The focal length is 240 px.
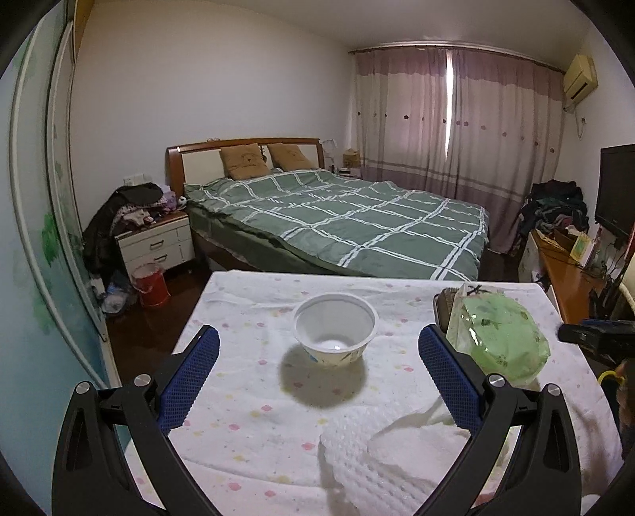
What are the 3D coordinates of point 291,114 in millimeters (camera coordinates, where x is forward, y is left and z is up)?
(2492, 282, 1741)

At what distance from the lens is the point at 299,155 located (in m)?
2.560

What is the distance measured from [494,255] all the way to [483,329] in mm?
2903

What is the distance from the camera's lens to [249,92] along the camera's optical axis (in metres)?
2.008

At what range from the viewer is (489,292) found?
276 mm

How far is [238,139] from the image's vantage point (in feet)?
6.939

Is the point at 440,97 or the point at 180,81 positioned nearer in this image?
the point at 180,81

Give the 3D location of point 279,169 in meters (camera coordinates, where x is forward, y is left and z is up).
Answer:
(2.387, 0.372, 0.960)

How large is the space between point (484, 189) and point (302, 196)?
7.264 feet

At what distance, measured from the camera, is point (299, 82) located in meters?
2.382

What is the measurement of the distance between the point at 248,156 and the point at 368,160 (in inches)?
71.28

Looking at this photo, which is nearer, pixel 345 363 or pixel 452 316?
pixel 345 363

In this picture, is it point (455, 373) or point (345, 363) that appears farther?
point (345, 363)

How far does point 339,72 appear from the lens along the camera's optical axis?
2.724 m

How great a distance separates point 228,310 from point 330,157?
3296 mm

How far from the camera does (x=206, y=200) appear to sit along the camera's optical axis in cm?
167.1

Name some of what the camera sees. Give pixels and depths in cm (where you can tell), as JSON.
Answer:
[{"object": "green checked bed", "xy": [349, 222], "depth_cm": 128.9}, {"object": "wooden desk", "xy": [563, 270]}, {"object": "red bucket", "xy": [151, 282], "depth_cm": 135.6}, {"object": "white paper bowl", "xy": [334, 330], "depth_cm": 29.5}, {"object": "dotted tablecloth", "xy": [245, 312], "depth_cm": 32.6}, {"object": "nightstand", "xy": [154, 242], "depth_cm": 149.3}]

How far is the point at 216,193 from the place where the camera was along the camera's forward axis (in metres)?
1.779
